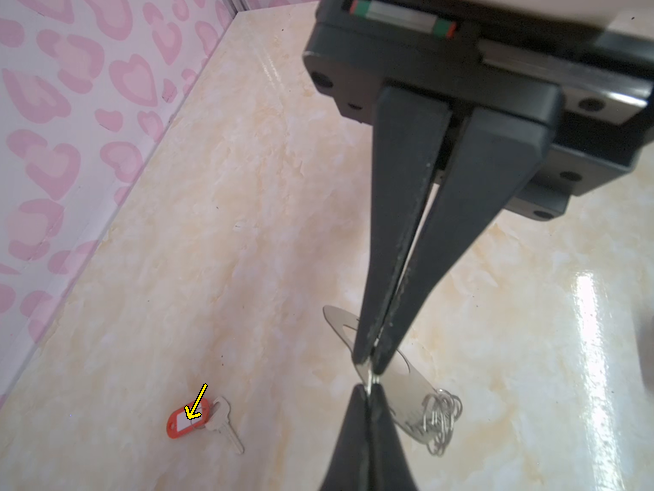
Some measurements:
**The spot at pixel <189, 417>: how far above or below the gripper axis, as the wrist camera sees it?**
17.9 cm down

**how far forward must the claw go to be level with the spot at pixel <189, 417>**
11.1 cm

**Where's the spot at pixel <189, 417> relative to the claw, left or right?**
left

